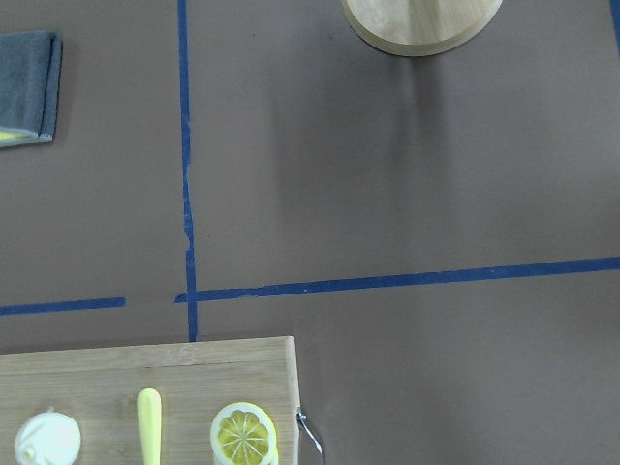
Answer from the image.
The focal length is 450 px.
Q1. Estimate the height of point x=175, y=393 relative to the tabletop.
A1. roughly 1.7 cm

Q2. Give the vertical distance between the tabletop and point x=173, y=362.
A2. roughly 1.6 cm

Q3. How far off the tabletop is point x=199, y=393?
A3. roughly 1.6 cm

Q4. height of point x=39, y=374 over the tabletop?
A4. roughly 1.6 cm

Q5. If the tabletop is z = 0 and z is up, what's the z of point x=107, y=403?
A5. roughly 1.6 cm

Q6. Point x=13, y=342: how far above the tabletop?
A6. roughly 0.0 cm

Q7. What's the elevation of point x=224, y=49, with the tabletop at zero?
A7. roughly 0.0 cm

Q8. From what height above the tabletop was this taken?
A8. roughly 40.3 cm

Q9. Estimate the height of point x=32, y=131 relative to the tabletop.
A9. roughly 1.7 cm

